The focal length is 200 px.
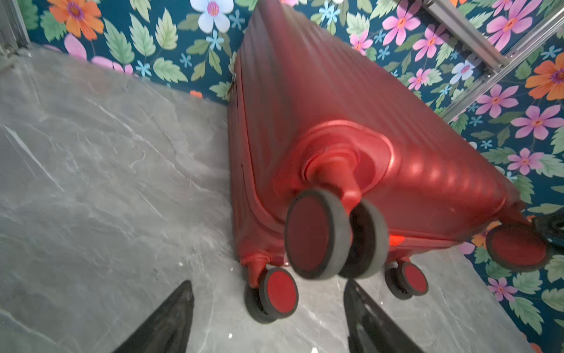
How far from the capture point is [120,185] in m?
0.29

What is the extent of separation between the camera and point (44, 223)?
225 millimetres

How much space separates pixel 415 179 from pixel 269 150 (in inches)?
5.35

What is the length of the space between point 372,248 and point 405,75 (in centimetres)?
68.6

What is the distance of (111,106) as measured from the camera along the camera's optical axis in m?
0.36

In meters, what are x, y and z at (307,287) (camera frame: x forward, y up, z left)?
(0.318, -0.166, -0.058)

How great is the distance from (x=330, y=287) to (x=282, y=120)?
11.41 inches

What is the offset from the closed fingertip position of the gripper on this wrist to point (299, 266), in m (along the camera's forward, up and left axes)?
(0.034, -0.003, -0.019)

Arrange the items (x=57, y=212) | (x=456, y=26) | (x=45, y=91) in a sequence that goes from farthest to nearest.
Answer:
1. (x=456, y=26)
2. (x=45, y=91)
3. (x=57, y=212)

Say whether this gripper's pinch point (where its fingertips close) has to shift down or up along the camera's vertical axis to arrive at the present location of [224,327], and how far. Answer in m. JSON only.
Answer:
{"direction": "down", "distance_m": 0.120}

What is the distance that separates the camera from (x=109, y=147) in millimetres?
315

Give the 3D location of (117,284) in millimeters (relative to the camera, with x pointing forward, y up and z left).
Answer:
(221, -113, 175)

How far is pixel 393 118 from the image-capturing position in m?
0.20

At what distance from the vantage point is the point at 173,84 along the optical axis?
497 millimetres

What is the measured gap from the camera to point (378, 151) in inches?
6.05

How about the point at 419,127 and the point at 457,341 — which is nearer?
the point at 419,127

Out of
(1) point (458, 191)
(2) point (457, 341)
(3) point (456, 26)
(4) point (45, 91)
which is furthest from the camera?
(3) point (456, 26)

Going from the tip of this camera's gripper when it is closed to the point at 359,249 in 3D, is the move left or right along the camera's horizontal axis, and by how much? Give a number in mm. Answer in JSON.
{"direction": "right", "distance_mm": 59}

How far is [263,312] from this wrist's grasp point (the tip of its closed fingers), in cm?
19.3

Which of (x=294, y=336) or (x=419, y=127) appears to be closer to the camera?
(x=419, y=127)

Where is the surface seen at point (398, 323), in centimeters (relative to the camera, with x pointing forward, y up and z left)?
(35.5, -24.6, -23.2)

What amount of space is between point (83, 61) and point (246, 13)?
1.163 ft

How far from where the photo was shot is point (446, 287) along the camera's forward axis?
1.561 ft

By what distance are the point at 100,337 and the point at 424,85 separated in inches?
36.19

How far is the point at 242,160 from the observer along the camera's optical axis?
268 mm

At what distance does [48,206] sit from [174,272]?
16.9 centimetres

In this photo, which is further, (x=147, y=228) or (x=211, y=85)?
(x=211, y=85)
